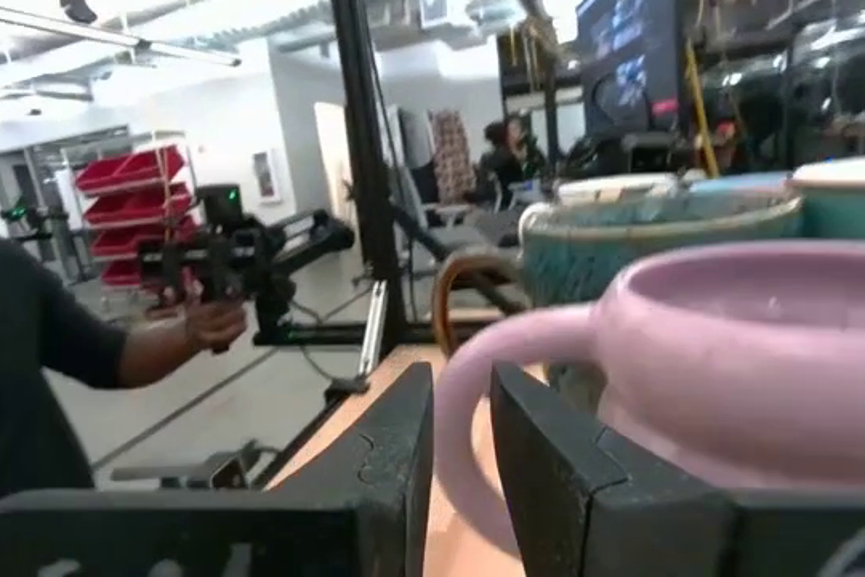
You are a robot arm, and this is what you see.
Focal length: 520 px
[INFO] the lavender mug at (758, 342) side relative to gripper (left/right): Right.
